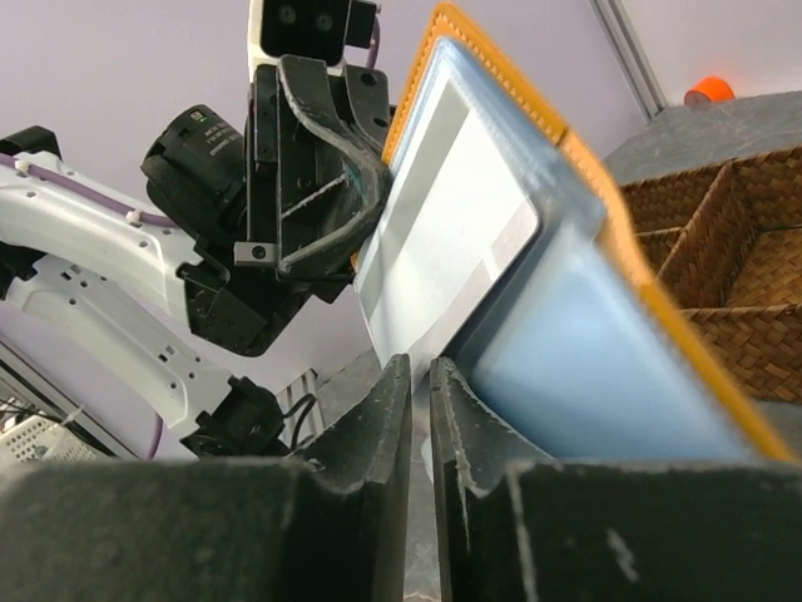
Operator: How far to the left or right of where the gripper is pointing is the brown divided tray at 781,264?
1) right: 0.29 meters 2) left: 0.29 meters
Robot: 1
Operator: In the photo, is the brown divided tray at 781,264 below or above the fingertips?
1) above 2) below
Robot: 1
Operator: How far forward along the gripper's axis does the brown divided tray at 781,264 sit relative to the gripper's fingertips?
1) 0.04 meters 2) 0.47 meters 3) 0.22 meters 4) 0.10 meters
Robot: 3
